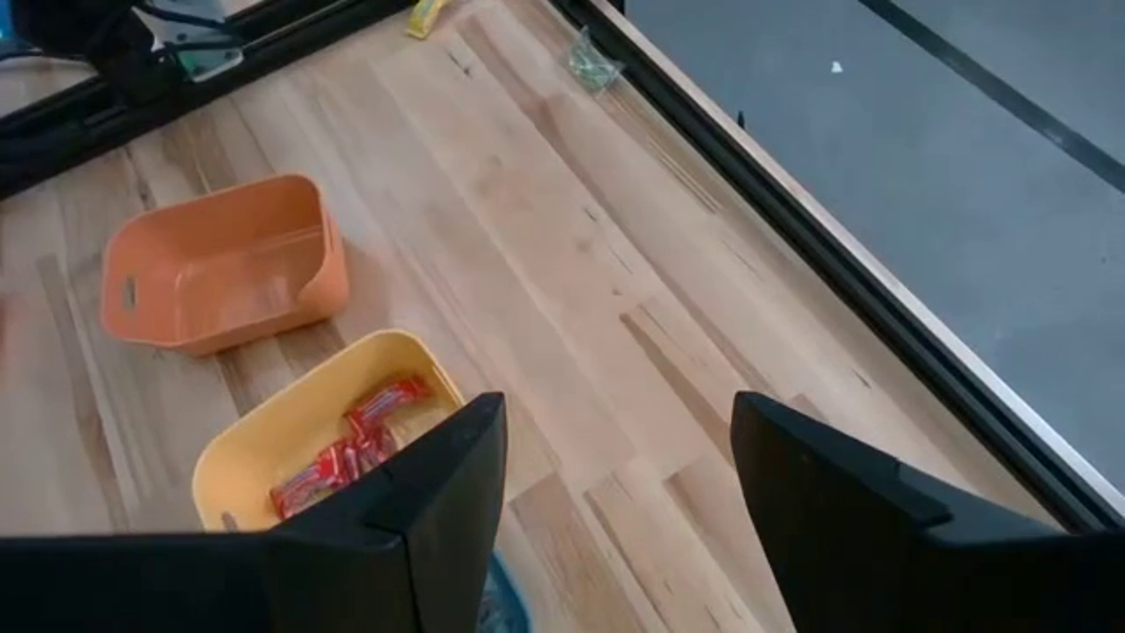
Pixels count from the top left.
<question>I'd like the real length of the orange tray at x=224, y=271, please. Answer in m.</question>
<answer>0.164 m</answer>
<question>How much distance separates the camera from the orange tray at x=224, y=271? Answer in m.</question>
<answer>0.458 m</answer>
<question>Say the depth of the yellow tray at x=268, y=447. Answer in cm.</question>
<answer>36.5 cm</answer>
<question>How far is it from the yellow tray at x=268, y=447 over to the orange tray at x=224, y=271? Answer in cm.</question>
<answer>17.5 cm</answer>
